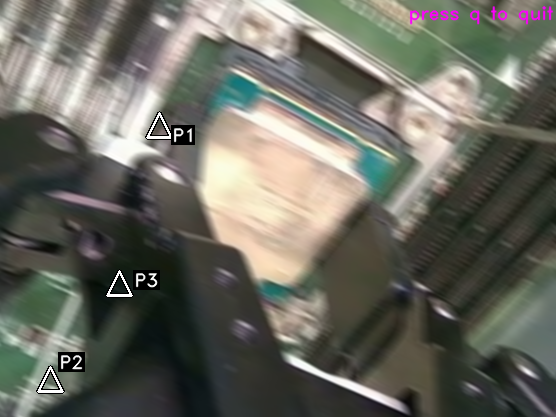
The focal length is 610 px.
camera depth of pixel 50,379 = 0.191 m
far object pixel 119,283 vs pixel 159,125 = pixel 159,125
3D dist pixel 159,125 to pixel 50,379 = 0.098 m
